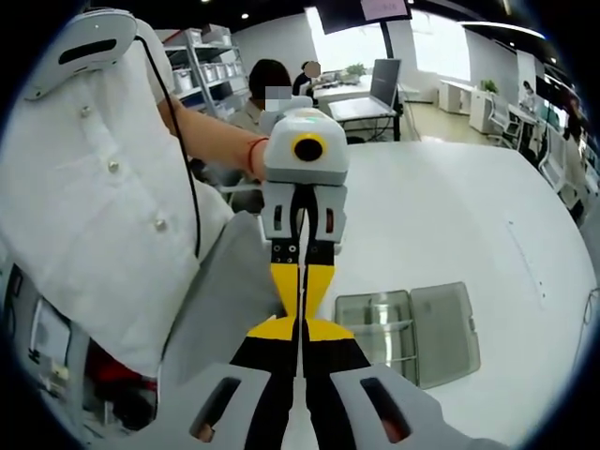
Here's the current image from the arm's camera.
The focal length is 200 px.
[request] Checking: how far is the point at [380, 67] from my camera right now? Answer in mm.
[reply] 647 mm
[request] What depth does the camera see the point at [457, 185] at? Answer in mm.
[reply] 444 mm
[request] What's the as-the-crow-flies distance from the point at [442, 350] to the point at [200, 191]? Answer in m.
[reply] 0.431 m
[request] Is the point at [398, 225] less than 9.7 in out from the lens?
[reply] no
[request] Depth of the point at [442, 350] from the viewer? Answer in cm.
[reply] 19.6 cm
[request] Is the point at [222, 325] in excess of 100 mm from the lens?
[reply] yes
